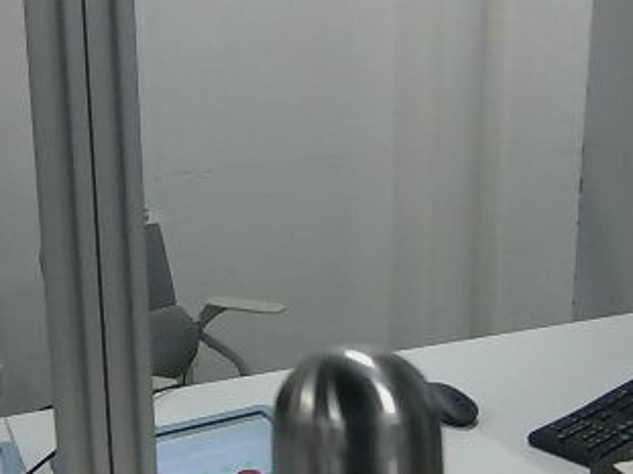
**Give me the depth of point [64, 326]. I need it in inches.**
approximately 22.5 inches

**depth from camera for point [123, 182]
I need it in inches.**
approximately 22.3 inches

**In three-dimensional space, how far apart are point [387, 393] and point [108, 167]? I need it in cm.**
approximately 48.6 centimetres

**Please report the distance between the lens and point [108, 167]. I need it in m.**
approximately 0.560 metres

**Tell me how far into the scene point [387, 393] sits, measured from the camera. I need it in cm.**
approximately 9.5 centimetres

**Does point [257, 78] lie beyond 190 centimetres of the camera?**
yes

